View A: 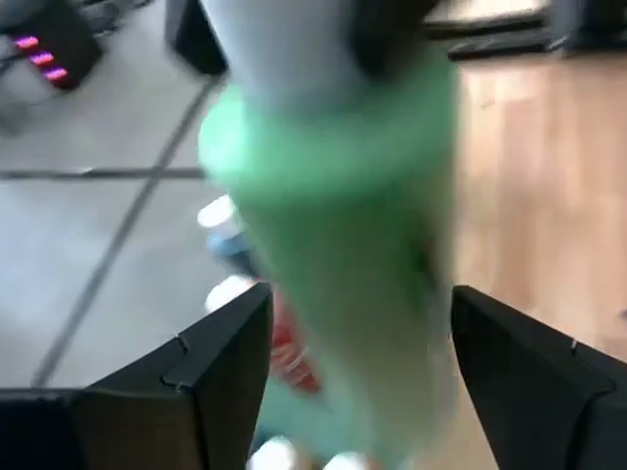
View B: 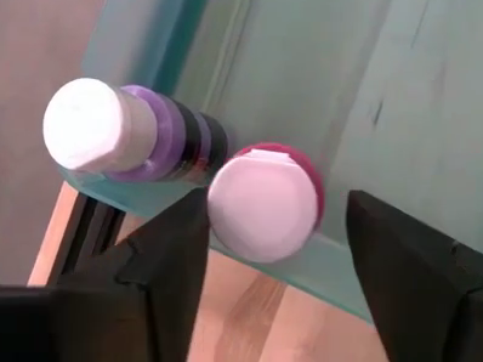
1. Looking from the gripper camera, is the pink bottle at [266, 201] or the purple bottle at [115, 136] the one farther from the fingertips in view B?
purple bottle
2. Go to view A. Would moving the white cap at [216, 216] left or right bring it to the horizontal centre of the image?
right
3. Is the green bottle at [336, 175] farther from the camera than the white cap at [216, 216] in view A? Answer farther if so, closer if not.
closer
